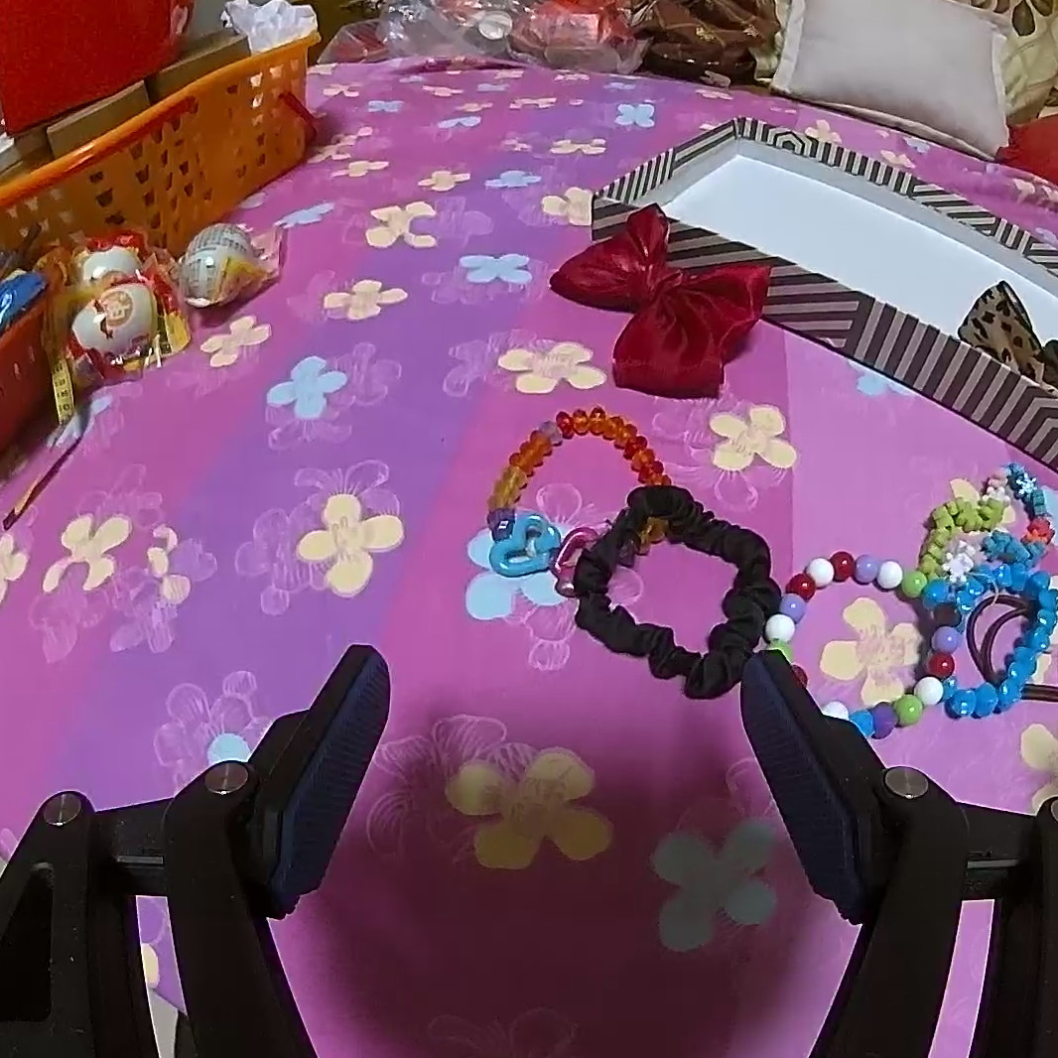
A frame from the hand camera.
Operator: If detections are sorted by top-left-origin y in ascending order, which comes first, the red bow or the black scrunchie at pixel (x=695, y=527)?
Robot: The red bow
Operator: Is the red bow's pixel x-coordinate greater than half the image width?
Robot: Yes
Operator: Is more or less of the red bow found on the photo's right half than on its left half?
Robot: More
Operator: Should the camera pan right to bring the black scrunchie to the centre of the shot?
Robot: Yes
